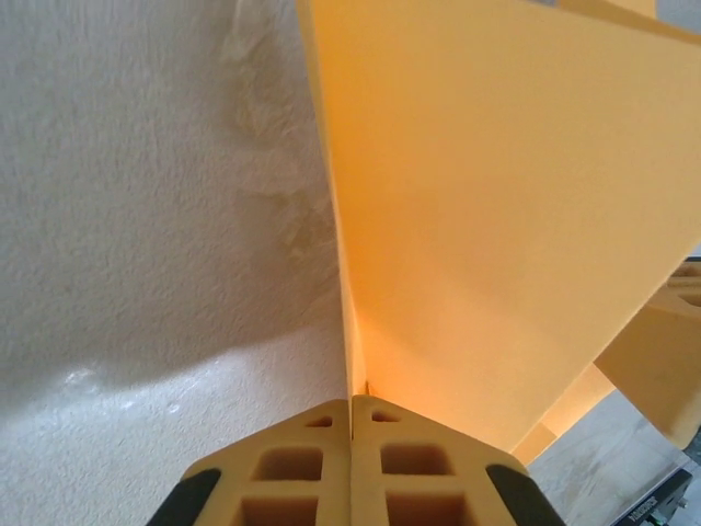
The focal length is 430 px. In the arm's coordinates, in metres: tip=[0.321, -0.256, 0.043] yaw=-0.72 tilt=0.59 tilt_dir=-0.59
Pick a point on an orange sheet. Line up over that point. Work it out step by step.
Orange sheet: at (504, 208)
Spot straight below the gripper: (295, 356)
Error right in the picture ≈ 0.035 m
Error up in the picture ≈ 0.044 m
Picture right, in the arm's axes = (cos(yaw), sin(yaw)) = (cos(-0.72), sin(-0.72)) = (0.752, -0.659)
Picture up, in the arm's axes = (-sin(yaw), cos(yaw)) = (0.659, 0.752)
Move = error right · picture right + error up · picture up = 0.035 · (0.752, -0.659) + 0.044 · (0.659, 0.752) = (0.055, 0.010) m
Goal = tip + move = (0.321, -0.256) + (0.055, 0.010) = (0.376, -0.246) m
Distance to move = √(0.055² + 0.010²) = 0.056 m
Lined up already (within 0.02 m)? 0.056 ≥ 0.02, so no
